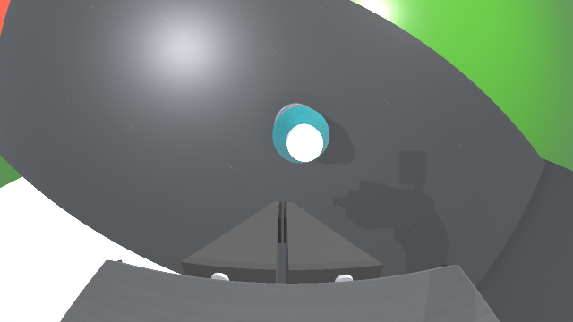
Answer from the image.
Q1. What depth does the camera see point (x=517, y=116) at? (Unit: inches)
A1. It's 47.8 in away.

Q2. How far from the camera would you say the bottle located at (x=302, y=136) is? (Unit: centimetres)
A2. Depth: 18.9 cm.

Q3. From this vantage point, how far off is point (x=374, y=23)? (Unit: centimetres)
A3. It's about 27.2 cm away.

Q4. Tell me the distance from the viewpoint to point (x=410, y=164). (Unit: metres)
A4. 0.332 m.

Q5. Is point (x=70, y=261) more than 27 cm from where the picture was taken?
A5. Yes

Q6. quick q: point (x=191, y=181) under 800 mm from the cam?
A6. Yes

